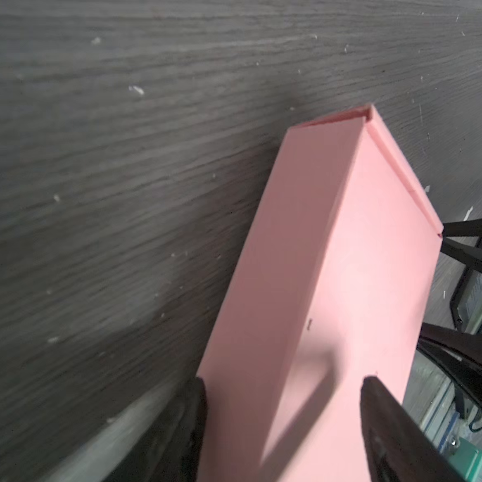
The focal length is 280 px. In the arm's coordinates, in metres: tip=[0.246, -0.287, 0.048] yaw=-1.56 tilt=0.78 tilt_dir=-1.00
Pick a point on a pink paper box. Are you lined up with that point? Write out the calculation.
Pink paper box: at (329, 257)
Spot straight below the gripper: (279, 396)
Error right in the image ~ 0.013 m
Error up in the image ~ 0.044 m
Image right, in the arm's axes = (cos(yaw), sin(yaw)) = (cos(-1.56), sin(-1.56)) = (0.011, -1.000)
Image up, in the arm's axes = (-sin(yaw), cos(yaw)) = (1.000, 0.011)
Move = error right * image right + error up * image up = 0.013 * (0.011, -1.000) + 0.044 * (1.000, 0.011) = (0.044, -0.013) m
Goal = tip + move = (0.246, -0.287) + (0.044, -0.013) = (0.290, -0.300) m
Length of the move = sqrt(0.044**2 + (-0.013)**2) = 0.046 m
Lined up (within 0.02 m)? 0.046 >= 0.02, so no
